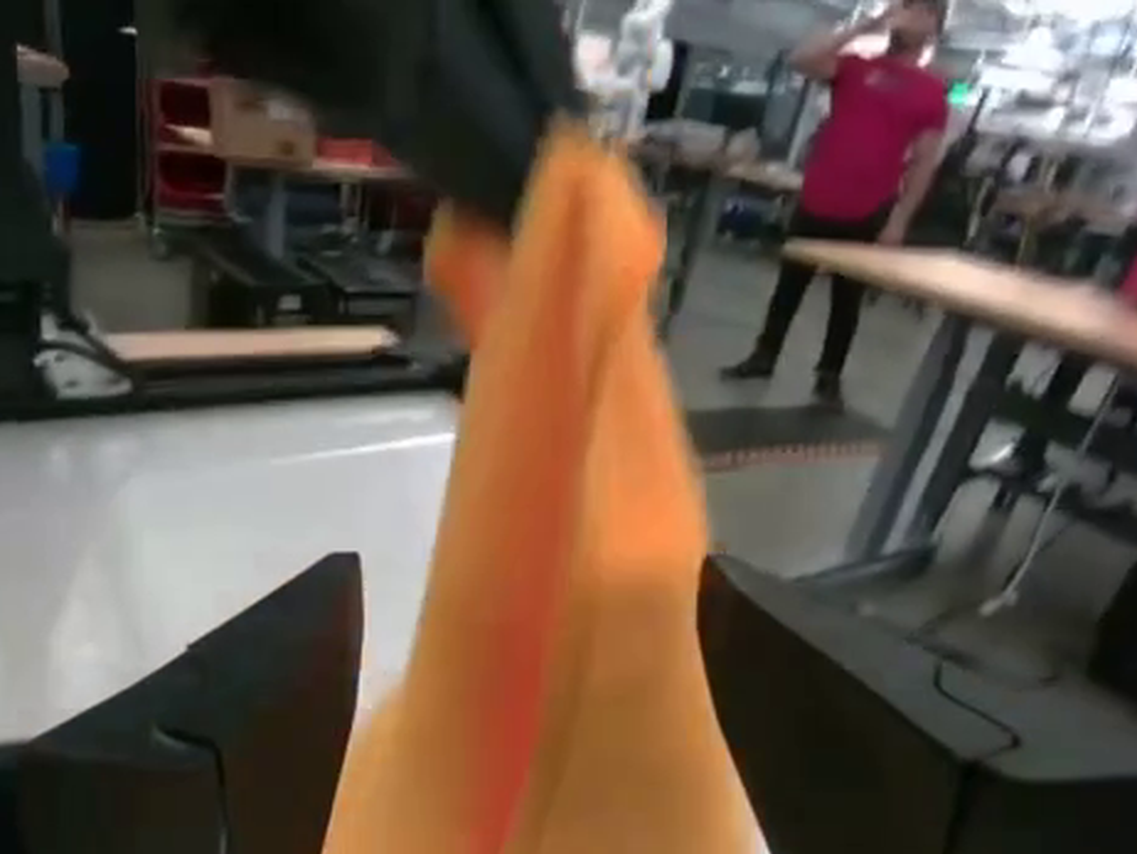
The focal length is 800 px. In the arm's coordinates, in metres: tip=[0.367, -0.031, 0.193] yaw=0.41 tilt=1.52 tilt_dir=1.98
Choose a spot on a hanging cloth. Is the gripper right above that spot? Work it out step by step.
Hanging cloth: at (562, 444)
Spot straight below the gripper: (530, 581)
Offset right in the image ≈ 0.002 m
Offset up in the image ≈ 0.006 m
Image right, in the arm's axes = (cos(yaw), sin(yaw)) = (cos(0.41), sin(0.41)) = (0.917, 0.399)
Image up, in the arm's axes = (-sin(yaw), cos(yaw)) = (-0.399, 0.917)
Move = offset right × image right + offset up × image up = 0.002 × (0.917, 0.399) + 0.006 × (-0.399, 0.917) = (-0.001, 0.006) m
Target = tip + move = (0.367, -0.031) + (-0.001, 0.006) = (0.366, -0.025) m
Length of the move = √((-0.001)² + 0.006²) = 0.006 m
Lined up (within 0.02 m)? 0.006 < 0.02, so yes
